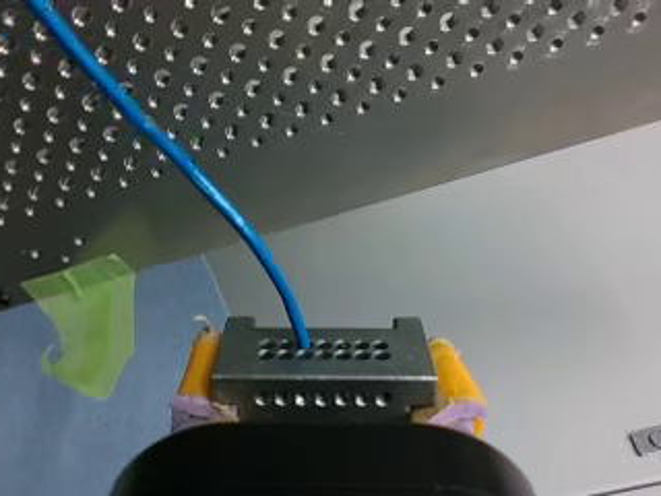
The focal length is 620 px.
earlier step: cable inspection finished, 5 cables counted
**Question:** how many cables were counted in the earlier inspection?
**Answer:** 5 cables

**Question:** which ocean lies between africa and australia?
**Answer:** the indian ocean

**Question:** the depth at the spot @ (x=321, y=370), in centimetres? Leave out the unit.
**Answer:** 11.1

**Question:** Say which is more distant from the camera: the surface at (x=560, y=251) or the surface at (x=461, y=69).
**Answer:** surface at (x=560, y=251)

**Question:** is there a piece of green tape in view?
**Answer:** yes, there is

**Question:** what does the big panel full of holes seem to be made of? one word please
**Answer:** metal

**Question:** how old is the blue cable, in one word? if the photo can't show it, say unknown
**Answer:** unknown

